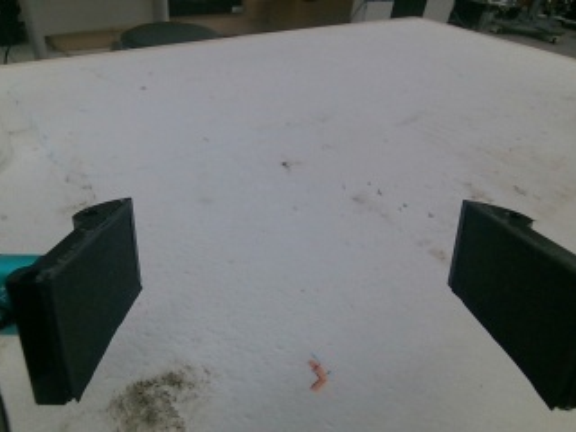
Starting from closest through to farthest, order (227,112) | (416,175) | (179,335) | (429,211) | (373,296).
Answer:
(179,335)
(373,296)
(429,211)
(416,175)
(227,112)

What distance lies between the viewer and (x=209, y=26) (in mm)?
2671

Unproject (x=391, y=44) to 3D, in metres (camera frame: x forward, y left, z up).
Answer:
(0.512, -0.132, 0.221)

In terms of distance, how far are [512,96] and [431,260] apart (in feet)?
0.96

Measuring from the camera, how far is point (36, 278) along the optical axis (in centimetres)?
6.1

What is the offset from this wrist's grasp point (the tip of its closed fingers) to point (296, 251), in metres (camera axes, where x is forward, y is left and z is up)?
(0.071, -0.002, -0.009)

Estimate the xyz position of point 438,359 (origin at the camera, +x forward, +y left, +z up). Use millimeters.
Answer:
(149, -55, -53)

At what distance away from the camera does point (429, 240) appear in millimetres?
204

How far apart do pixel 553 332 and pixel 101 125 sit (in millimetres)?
266

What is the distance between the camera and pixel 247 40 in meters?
0.45

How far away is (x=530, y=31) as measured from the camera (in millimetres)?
3481

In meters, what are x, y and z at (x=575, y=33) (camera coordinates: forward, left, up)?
(3.798, -2.647, 1.692)

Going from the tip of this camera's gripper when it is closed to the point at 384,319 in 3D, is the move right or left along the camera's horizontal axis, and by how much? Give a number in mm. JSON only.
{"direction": "right", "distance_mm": 37}

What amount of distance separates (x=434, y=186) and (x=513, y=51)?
16.88 inches

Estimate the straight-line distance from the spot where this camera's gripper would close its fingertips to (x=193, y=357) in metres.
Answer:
0.06

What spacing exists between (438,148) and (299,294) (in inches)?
7.04

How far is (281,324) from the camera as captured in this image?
15.1 cm

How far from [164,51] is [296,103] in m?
0.17

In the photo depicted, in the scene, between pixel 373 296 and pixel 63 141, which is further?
pixel 63 141

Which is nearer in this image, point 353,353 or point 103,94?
point 353,353

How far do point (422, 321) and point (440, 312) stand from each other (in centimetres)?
1.1

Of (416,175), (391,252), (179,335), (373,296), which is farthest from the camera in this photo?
(416,175)

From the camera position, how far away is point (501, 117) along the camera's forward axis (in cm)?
34.9

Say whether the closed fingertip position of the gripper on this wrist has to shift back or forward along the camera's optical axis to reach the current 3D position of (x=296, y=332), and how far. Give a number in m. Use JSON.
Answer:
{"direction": "forward", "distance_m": 0.036}

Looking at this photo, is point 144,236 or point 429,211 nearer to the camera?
point 144,236

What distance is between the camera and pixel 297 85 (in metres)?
0.35

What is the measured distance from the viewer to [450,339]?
15.7 centimetres
